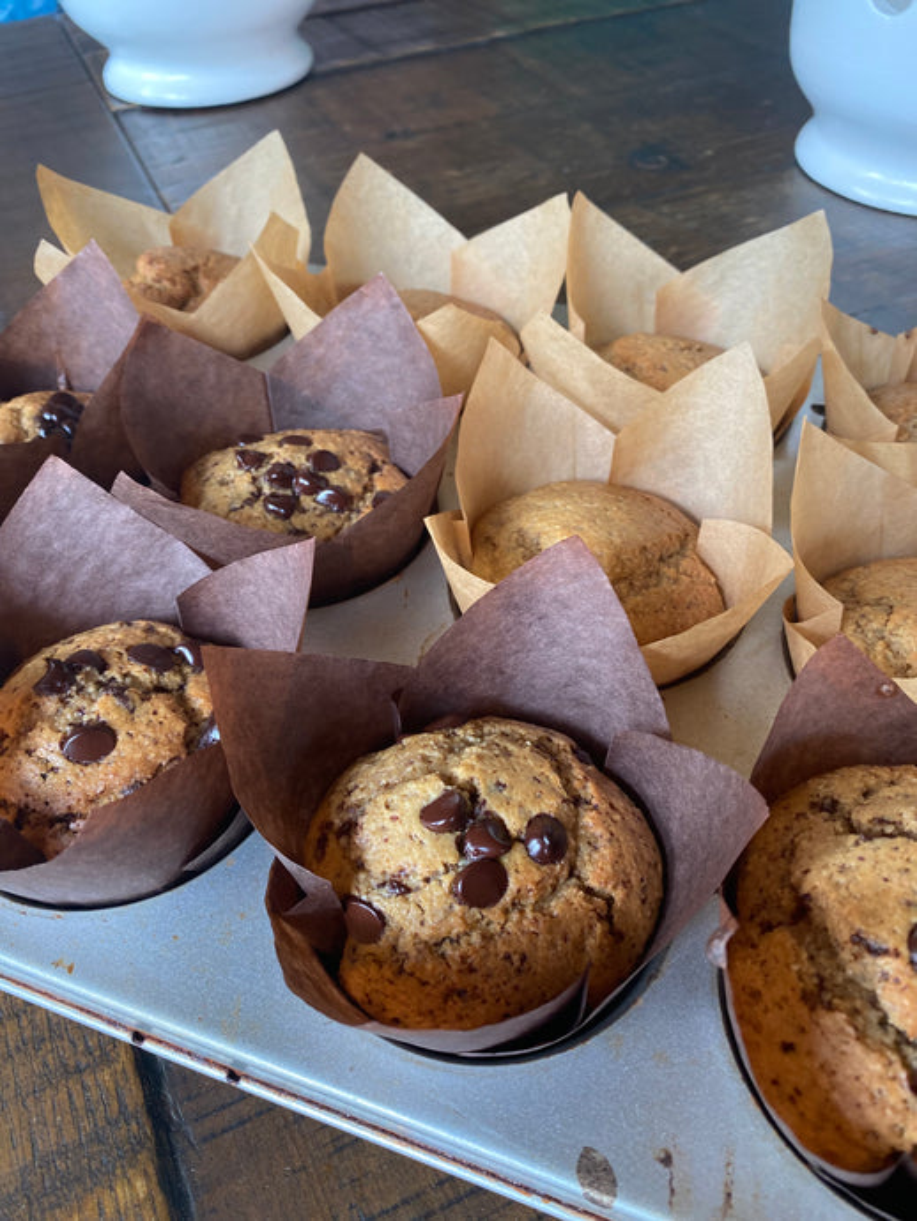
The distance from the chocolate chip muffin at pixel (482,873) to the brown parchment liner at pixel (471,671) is 0.048 metres.
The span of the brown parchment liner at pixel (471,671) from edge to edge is 0.098 metres.
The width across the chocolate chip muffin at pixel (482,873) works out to 0.067 metres.
